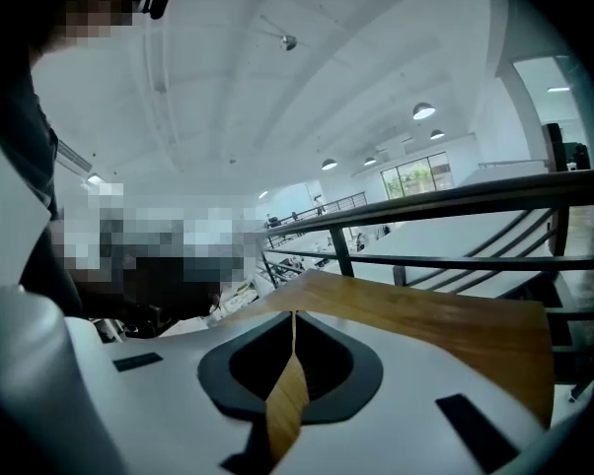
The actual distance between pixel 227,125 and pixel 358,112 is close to 13.4 feet.
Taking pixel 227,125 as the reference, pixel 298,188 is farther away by 10.6 feet.
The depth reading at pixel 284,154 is 17.2 feet.
